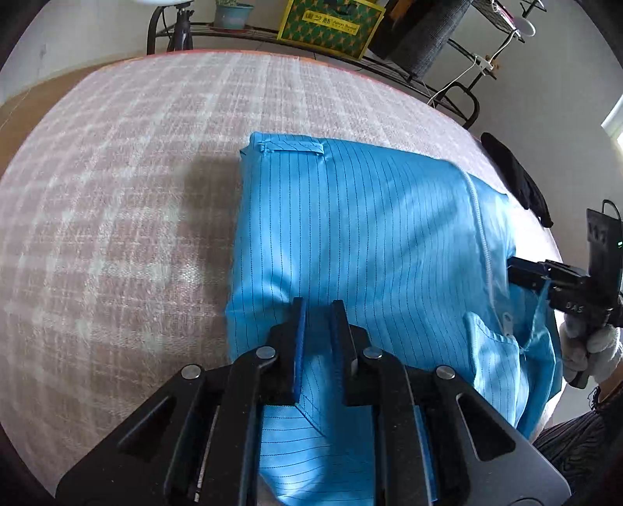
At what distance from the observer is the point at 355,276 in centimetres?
12.5

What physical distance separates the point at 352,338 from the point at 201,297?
0.08 meters

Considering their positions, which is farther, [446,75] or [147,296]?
[446,75]

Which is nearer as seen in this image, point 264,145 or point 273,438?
point 273,438

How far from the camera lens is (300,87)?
26.5 cm

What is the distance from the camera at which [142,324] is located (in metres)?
0.10

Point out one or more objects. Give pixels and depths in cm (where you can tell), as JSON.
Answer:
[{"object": "large blue striped garment", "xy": [365, 234], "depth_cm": 12.9}, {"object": "pink checked bed", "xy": [117, 194], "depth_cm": 12.5}, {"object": "black cloth", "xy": [517, 179]}]

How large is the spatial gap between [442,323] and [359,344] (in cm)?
7.6

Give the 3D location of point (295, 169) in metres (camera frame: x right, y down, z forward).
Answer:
(-0.009, -0.045, 0.130)

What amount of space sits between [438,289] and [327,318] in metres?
0.08

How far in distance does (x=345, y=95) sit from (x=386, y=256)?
10.85 inches

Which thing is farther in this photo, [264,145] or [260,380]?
[264,145]

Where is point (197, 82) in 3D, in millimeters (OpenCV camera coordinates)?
(-136, -201, 216)

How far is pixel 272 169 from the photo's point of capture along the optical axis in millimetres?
127

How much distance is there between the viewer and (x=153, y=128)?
6.37 inches

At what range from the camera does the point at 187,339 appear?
0.10 m

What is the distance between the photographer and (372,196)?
13.3 cm

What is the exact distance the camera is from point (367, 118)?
0.27m
